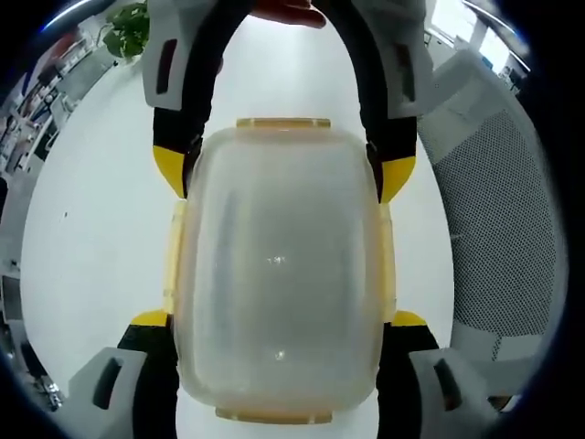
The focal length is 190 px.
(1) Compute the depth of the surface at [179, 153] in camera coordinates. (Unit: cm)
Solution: 8.6
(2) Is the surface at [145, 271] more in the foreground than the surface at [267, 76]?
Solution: yes
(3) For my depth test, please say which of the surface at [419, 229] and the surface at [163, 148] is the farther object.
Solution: surface at [419, 229]
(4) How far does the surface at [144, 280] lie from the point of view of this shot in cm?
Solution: 15.4
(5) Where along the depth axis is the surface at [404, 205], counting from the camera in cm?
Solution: 17.2
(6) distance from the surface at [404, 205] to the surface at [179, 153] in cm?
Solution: 19.6
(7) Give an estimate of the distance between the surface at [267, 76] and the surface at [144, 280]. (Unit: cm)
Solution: 33.0
